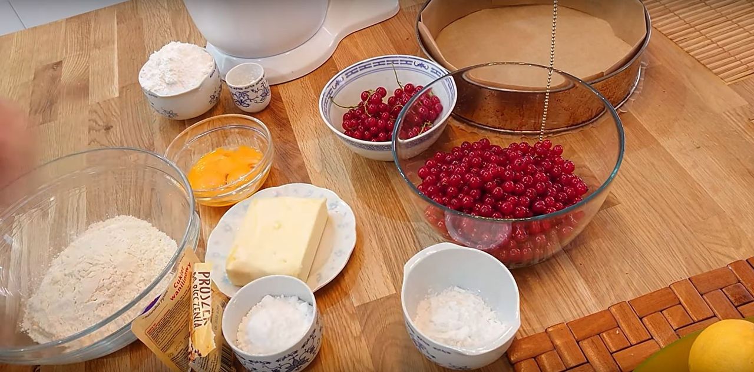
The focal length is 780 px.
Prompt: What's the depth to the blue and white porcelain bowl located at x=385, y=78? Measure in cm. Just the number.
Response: 89.6

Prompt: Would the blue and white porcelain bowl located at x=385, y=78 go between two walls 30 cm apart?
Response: yep

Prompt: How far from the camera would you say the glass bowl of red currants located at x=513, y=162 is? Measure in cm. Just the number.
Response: 73.7

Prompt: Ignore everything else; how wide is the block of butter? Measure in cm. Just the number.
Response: 8.8

